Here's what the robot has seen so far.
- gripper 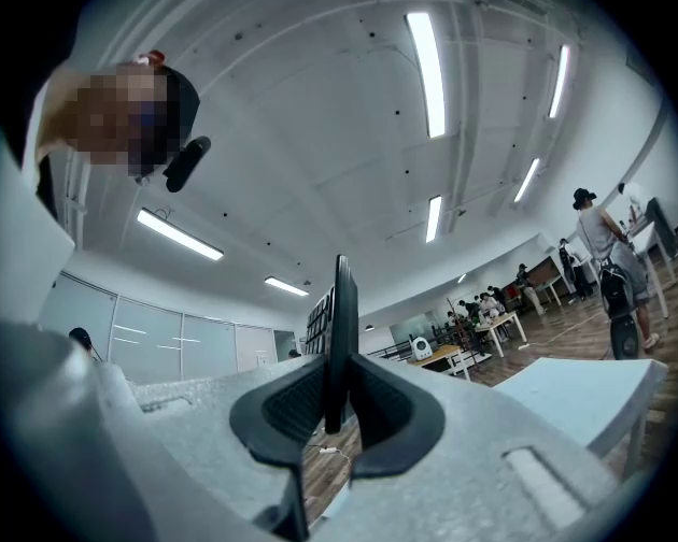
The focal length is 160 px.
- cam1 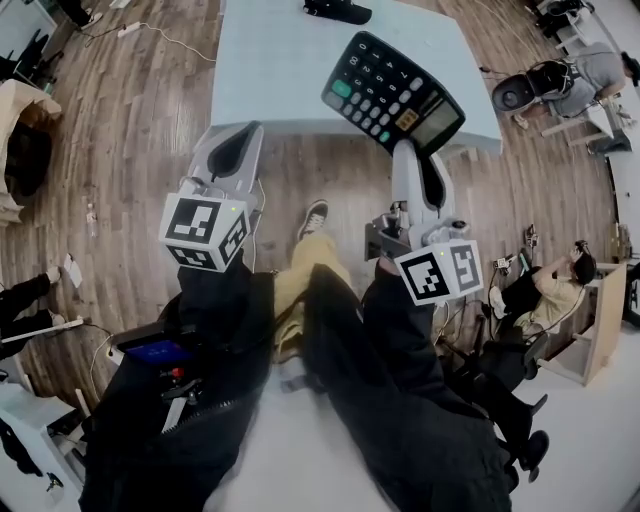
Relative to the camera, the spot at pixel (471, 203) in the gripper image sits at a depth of 3.07 meters.
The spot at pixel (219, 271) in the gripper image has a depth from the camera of 2.92 meters.
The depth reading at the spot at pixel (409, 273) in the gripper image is 3.97 meters.
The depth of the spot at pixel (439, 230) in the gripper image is 3.78 meters.
